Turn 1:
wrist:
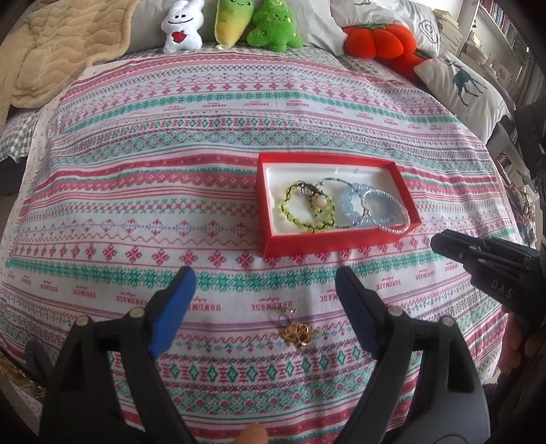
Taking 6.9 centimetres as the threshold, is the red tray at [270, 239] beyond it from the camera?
yes

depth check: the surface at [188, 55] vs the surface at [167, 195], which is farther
the surface at [188, 55]

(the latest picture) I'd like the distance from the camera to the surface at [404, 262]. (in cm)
22.4 centimetres

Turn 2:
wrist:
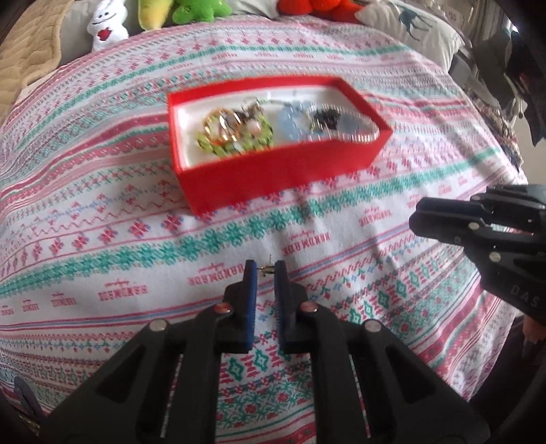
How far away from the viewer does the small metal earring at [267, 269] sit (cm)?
14.0 centimetres

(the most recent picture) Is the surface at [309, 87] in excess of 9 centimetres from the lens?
yes

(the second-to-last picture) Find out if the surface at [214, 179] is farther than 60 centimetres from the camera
no

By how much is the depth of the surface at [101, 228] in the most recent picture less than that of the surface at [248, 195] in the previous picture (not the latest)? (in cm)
11.6 centimetres

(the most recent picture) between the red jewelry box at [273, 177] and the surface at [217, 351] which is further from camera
the red jewelry box at [273, 177]

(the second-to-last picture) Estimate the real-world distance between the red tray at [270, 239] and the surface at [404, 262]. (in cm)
19.1 centimetres

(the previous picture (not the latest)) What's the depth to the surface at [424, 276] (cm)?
21.7 centimetres

